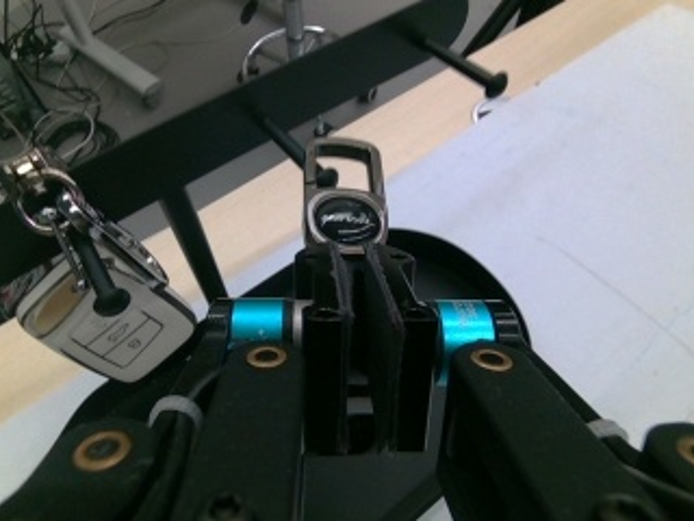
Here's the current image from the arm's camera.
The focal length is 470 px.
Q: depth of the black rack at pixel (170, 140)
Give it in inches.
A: 5.4 in
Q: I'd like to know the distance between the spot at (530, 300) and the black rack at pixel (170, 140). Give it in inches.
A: 10.2 in
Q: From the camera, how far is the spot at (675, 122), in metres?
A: 0.411 m
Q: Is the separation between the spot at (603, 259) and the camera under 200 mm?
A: no
